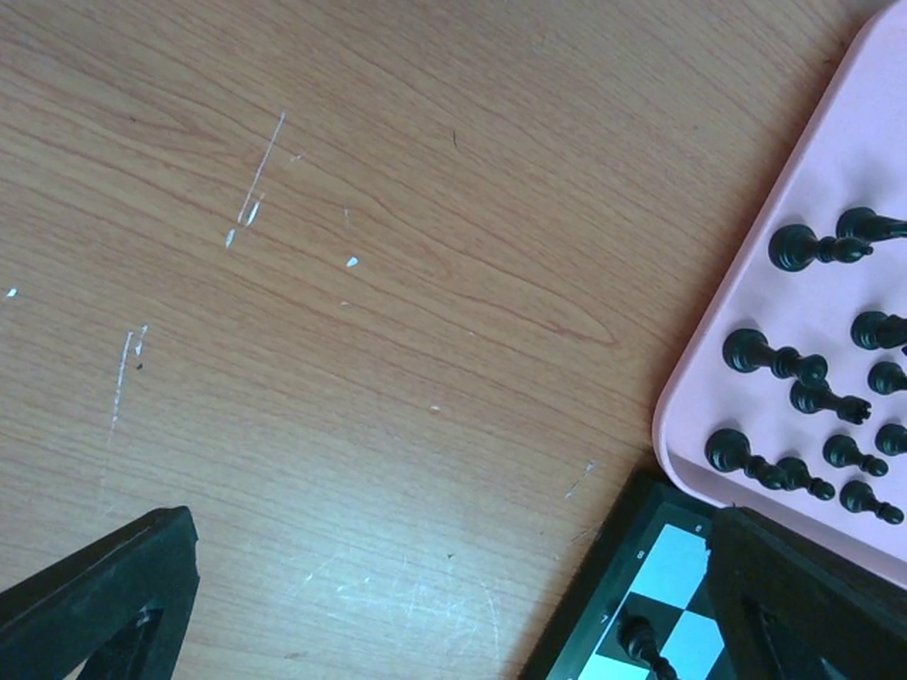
Moving forward 2.1in along where it's aimed, does the hand stay short of the adjacent pawn seen at (747,353)? (yes/no)
=> yes
How far should the hand move laterally to line up with the adjacent pawn seen at (747,353), in inches? A rough figure will do. Tell me briefly.
=> About 5in to the right.
